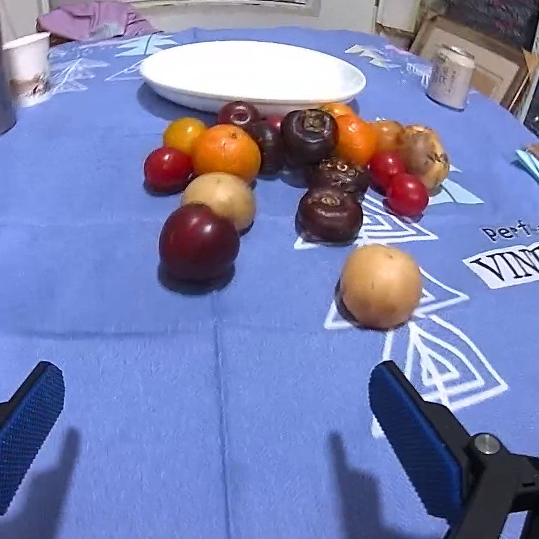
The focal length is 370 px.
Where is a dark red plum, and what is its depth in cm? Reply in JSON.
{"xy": [199, 243], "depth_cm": 17.6}
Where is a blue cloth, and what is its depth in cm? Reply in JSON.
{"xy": [100, 287], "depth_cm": 19.1}
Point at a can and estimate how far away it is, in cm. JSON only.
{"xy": [452, 76], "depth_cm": 40.0}
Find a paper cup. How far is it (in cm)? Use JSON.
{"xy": [29, 69], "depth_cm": 35.5}
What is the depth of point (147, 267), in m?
0.20
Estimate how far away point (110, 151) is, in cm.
29.6
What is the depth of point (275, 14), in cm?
130.9
